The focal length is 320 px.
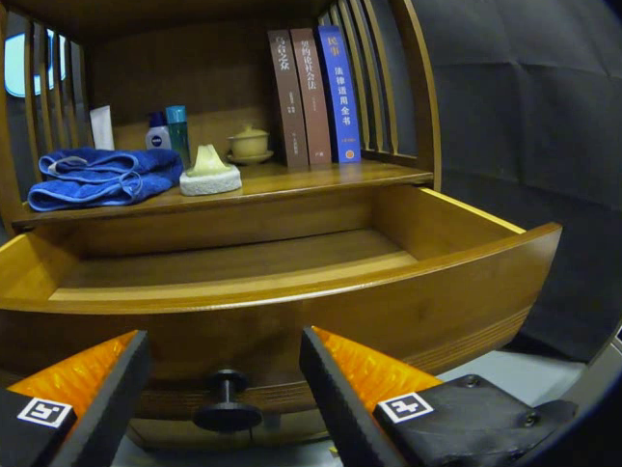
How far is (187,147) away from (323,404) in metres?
0.56

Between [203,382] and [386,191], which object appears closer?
[203,382]

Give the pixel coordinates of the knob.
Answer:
[228, 409]

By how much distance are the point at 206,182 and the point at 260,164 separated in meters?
0.25

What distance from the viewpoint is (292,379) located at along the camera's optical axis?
0.549ft

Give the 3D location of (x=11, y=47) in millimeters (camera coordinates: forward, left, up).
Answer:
(517, 989, 757)

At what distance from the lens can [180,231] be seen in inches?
17.37

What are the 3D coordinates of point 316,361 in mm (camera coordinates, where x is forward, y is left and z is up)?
(123, -6, -61)

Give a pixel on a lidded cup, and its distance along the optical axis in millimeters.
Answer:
(247, 144), 549 millimeters

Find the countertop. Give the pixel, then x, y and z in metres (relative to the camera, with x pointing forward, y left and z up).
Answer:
(334,179), at (0.377, -0.029, 0.073)

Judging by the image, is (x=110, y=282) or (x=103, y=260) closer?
(x=110, y=282)

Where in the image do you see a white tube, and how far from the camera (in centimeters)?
(102, 127), 47.1 centimeters

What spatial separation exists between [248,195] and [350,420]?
0.28 metres

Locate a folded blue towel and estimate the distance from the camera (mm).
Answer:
(102, 178), 316 mm

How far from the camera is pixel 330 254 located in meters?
0.44

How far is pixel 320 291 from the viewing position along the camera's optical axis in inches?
6.01

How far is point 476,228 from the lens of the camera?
0.29 meters

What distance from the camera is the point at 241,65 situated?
568 millimetres

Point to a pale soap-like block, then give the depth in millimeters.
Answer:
(209, 166), 343 millimeters

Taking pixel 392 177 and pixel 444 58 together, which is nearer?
pixel 392 177

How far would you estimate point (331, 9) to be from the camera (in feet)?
1.58

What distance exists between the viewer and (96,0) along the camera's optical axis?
0.27 metres

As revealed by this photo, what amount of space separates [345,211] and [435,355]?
337mm
